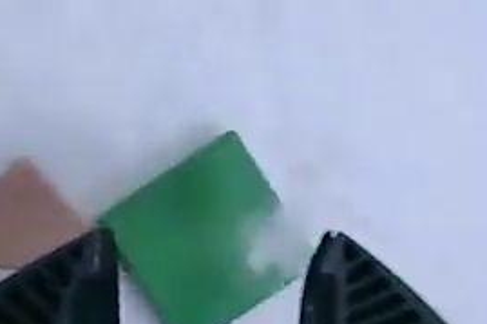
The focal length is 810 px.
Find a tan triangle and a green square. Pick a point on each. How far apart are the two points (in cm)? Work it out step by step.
Tan triangle: at (4, 218), depth ≈ 17.6 cm
Green square: at (198, 236), depth ≈ 17.8 cm
Difference in the image plane ≈ 4.2 cm
Depth difference = 17.8 − 17.6 = 0.2 cm
Total distance = √(difference in the image plane² + depth difference²) = √(4.2² + 0.2²) = 4.2 cm
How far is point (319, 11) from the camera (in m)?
0.187
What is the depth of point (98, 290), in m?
0.119
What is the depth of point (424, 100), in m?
0.190
